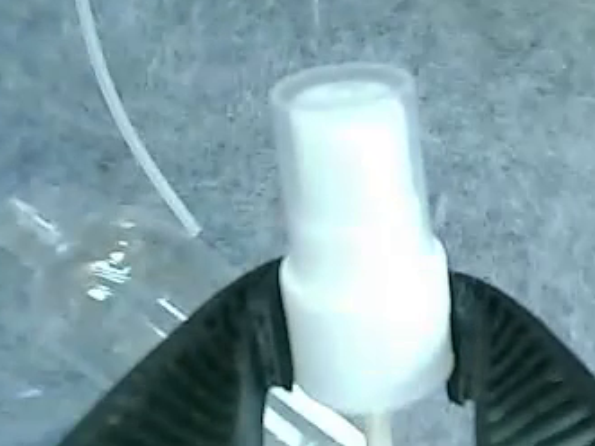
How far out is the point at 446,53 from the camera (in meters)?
0.21

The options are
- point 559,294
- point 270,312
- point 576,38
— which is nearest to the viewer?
point 270,312

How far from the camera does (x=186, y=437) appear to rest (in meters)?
0.10

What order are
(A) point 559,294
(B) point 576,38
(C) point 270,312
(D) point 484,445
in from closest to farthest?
(D) point 484,445 → (C) point 270,312 → (B) point 576,38 → (A) point 559,294

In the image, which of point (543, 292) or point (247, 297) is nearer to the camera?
point (247, 297)

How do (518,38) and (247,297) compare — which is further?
(518,38)

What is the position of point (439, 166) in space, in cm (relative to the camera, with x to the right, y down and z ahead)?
(3.8, -1.5, 21.6)

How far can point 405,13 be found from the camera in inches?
8.05

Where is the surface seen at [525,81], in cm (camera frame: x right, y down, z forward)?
(6.0, -3.7, 20.8)

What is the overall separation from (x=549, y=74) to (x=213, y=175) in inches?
3.68

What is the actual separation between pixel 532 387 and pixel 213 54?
13.8cm

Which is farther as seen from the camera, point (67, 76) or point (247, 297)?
point (67, 76)

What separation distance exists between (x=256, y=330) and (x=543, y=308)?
0.13m

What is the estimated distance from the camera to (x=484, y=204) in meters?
0.22

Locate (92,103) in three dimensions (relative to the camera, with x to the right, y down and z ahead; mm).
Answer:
(-52, -31, 216)

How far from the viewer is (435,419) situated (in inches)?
9.34

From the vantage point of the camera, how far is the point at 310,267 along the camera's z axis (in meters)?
0.11

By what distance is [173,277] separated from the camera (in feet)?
0.75

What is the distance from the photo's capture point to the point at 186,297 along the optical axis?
0.754 feet

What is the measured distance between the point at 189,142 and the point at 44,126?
0.120ft

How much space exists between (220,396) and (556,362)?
0.04m

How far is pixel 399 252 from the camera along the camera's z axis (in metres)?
0.11

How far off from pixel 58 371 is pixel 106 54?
0.09 m
